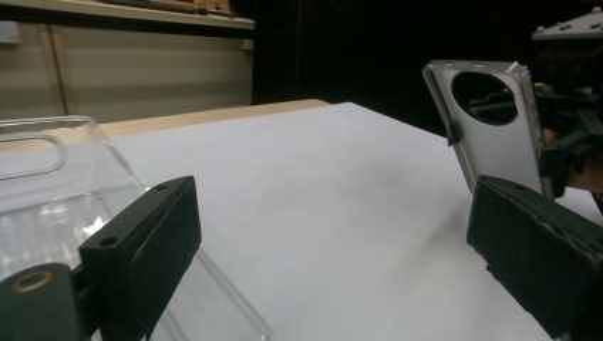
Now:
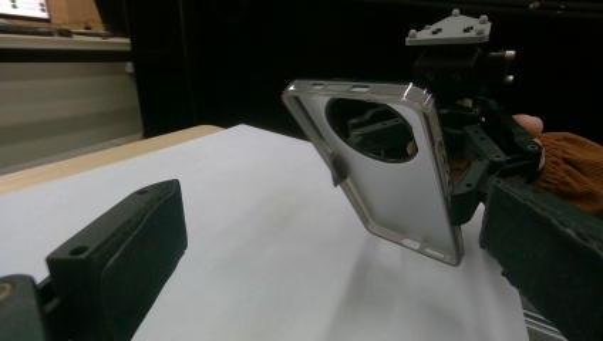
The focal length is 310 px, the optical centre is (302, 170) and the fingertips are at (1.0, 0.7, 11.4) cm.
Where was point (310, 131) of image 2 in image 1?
[438, 99]
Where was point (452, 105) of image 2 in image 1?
[570, 92]
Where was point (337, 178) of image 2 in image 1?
[452, 139]
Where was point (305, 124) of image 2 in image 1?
[434, 93]
